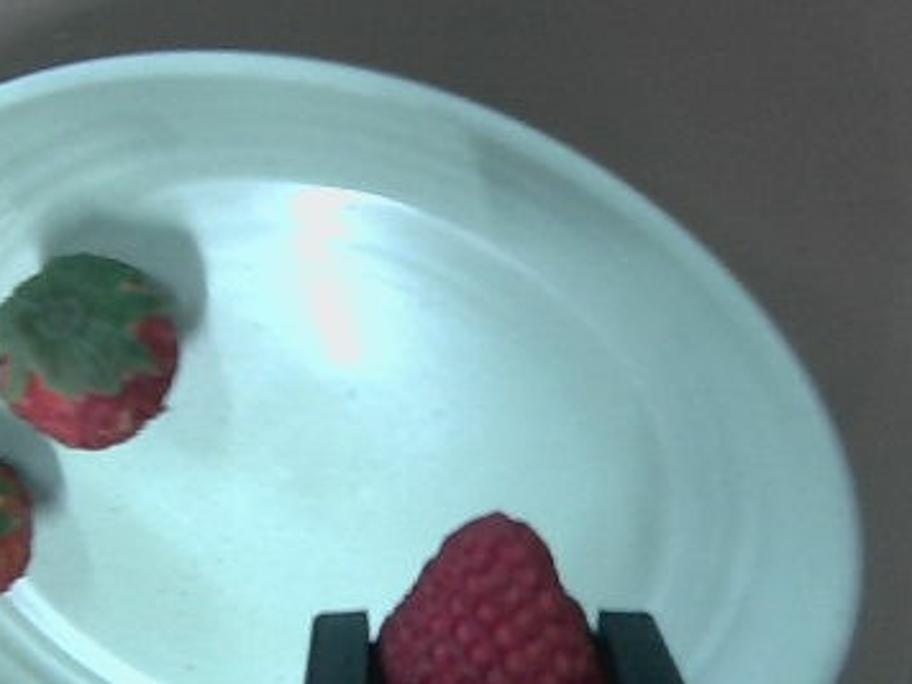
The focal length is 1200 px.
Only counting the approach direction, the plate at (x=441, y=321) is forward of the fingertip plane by 6 centimetres.
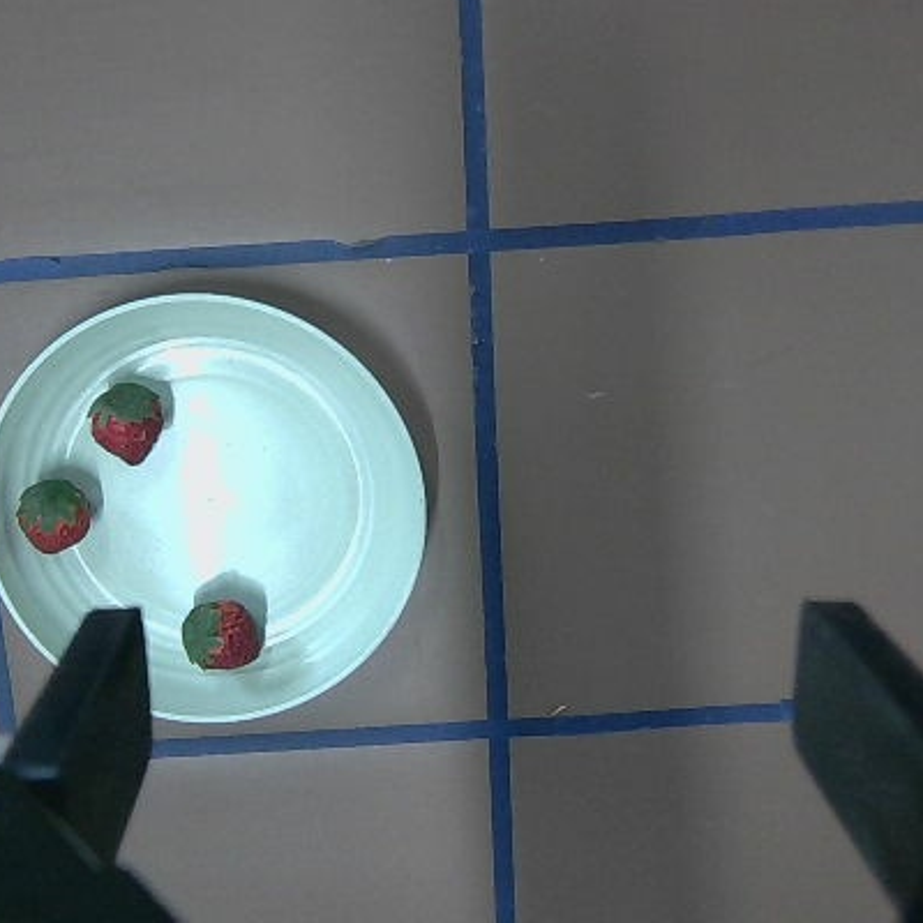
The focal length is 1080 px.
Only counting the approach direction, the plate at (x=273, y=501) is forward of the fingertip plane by 32 centimetres.
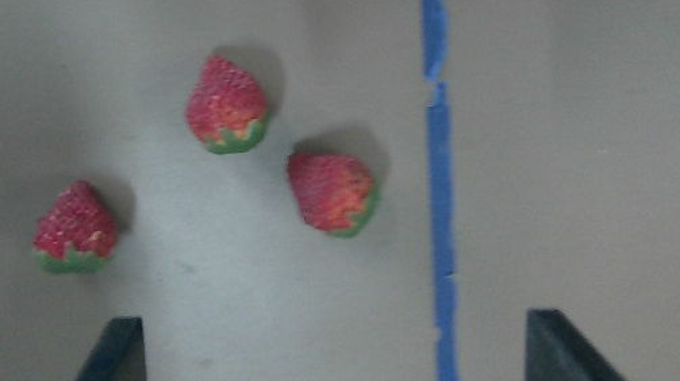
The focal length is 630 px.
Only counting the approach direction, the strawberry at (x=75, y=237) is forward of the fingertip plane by 9 centimetres.
